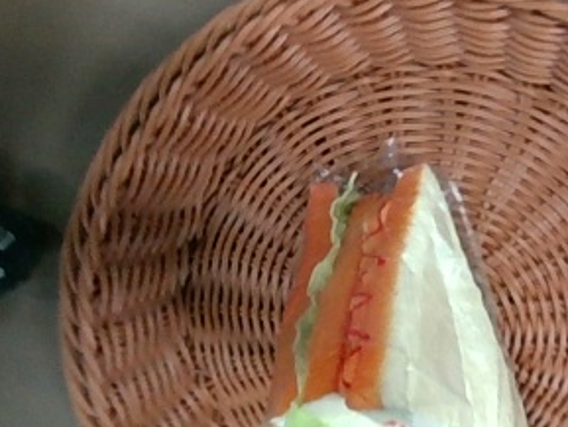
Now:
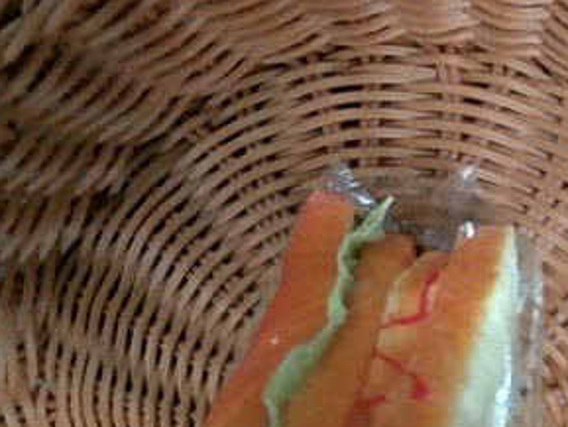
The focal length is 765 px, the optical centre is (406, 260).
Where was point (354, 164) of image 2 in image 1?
[331, 163]
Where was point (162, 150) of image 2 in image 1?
[219, 200]
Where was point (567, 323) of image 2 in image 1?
[491, 207]
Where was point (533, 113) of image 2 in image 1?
[423, 92]
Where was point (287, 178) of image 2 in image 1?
[296, 185]
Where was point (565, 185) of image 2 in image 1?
[459, 127]
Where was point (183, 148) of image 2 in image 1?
[230, 194]
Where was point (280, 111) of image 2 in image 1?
[278, 149]
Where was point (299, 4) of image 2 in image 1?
[265, 86]
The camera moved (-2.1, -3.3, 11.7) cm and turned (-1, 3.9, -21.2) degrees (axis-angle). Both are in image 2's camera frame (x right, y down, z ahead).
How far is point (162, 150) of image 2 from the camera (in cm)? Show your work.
Match in image 1: (219, 200)
Lens distortion: small
Without the rotation = (219, 200) rotated by (1, -3.9, 21.2) degrees = (201, 111)
Shift in x = 201 - 162 = 39 px
Pixels from centre = 201 - 406 = -205 px
Depth = (focal length * move right - pixels from centre * move ahead) / shift = (765 * (-2.1) - (-205) * 11.7) / 39 = (-1606.5 - (-2398.5)) / 39 = 792 / 39 = 20.3 cm
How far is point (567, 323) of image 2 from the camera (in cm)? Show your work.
Match in image 1: (491, 207)
Lens distortion: small
Without the rotation = (491, 207) rotated by (1, -3.9, 21.2) degrees = (456, 219)
Shift in x = 456 - 567 = -111 px
Pixels from centre = 456 - 406 = 50 px
Depth = (focal length * move right - pixels from centre * move ahead) / shift = (765 * (-2.1) - 50 * 11.7) / (-111) = (-1606.5 - 585) / (-111) = -2191.5 / (-111) = 19.7 cm
